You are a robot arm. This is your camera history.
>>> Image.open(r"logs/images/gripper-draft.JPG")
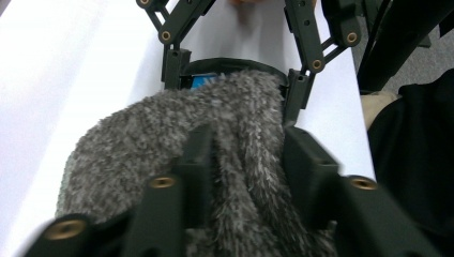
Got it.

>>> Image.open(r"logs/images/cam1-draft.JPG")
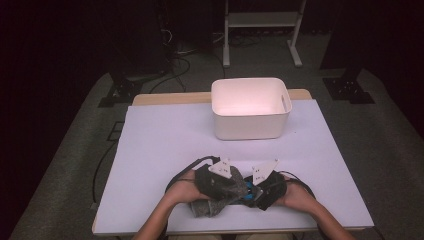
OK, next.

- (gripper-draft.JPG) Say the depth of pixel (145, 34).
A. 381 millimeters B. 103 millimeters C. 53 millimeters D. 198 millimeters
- D. 198 millimeters
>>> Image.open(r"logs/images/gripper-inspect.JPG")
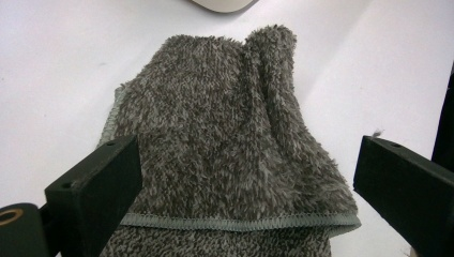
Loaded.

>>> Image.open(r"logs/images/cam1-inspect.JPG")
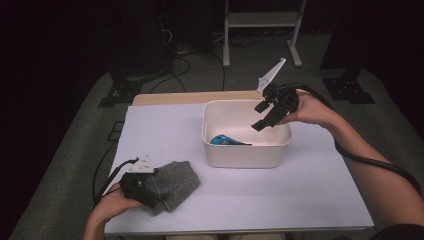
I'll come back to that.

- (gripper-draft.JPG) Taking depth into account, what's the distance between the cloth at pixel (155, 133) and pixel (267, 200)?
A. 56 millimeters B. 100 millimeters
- A. 56 millimeters
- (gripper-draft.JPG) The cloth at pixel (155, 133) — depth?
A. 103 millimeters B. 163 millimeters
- A. 103 millimeters
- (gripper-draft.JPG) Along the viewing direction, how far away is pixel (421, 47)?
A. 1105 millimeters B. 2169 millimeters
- A. 1105 millimeters
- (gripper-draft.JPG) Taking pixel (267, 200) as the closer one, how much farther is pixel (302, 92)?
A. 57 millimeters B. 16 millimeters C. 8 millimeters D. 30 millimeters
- A. 57 millimeters
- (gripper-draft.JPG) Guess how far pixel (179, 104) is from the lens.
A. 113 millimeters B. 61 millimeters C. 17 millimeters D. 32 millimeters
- A. 113 millimeters
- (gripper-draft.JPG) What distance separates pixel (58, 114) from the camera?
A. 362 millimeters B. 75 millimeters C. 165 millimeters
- C. 165 millimeters
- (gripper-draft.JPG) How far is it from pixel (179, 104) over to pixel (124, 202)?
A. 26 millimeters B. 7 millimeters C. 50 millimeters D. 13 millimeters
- C. 50 millimeters
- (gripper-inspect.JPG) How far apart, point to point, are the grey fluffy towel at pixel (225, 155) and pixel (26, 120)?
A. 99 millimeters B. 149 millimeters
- B. 149 millimeters
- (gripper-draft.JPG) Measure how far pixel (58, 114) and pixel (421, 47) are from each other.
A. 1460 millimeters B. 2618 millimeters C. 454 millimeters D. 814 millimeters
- A. 1460 millimeters
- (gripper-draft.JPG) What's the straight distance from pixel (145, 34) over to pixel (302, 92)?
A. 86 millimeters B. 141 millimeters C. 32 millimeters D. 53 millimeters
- B. 141 millimeters
